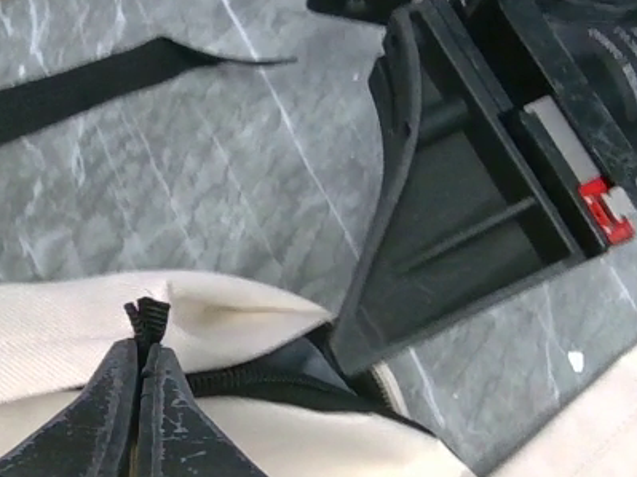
Input: So how far away from us is point x=29, y=107 in this picture (centimeters)?
Output: 31.3 cm
Input: Need the farther of point x=15, y=176 and point x=532, y=94 from the camera.
Output: point x=15, y=176
Input: How far is point x=291, y=29 from where the picture was taken (centimeters)?
Output: 38.5 cm
Input: If I drew a straight line from point x=15, y=176 to point x=524, y=382, how long would it be (centimeters)?
Output: 25.9 cm
Input: How far away does point x=195, y=265 sit from the point where this was shot (centimeters)?
Output: 31.5 cm
Input: Along the viewing direction, how far away is point x=524, y=382 (centimeters)?
Output: 35.0 cm
